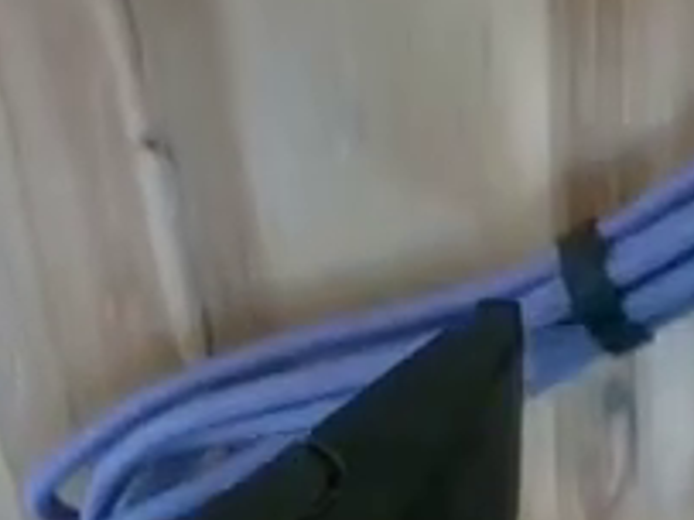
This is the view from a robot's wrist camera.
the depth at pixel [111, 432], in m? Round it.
0.15
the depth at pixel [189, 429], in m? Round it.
0.14
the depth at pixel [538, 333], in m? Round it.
0.13
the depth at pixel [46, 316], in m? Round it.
0.15
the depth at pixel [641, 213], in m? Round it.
0.12
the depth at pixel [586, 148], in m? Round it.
0.12
